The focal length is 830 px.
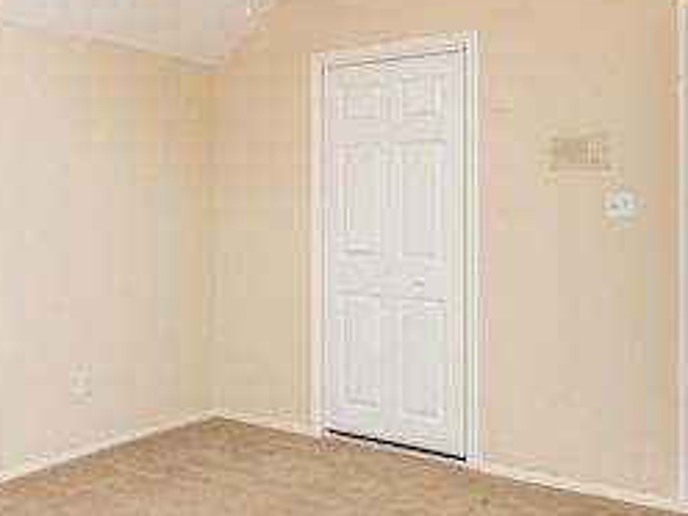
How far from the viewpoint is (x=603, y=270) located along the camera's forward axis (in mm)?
3896

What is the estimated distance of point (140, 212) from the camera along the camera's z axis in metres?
4.54

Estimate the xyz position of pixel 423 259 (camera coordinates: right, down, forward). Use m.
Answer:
(0.40, -0.01, 4.44)

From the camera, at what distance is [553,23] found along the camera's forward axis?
13.0 ft

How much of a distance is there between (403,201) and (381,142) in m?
0.34

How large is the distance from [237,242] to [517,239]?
1.76 meters

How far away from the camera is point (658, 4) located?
146 inches

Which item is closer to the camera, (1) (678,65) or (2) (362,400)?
(1) (678,65)

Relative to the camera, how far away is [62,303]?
13.4ft

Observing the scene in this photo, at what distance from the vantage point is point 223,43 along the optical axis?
15.9 feet

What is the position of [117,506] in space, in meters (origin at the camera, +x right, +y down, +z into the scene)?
(-0.98, 1.06, 3.53)

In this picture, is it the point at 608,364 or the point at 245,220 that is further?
the point at 245,220

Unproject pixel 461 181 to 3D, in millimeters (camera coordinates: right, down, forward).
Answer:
(580, -400, 4283)

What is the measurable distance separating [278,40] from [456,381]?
217cm

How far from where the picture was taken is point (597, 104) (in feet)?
12.7

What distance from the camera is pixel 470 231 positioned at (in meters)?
4.22

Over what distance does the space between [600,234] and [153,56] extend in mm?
2551

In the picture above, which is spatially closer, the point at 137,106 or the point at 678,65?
the point at 678,65

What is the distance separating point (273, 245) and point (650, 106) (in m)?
2.18

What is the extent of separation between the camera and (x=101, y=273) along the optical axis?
170 inches

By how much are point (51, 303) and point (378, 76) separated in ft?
6.94
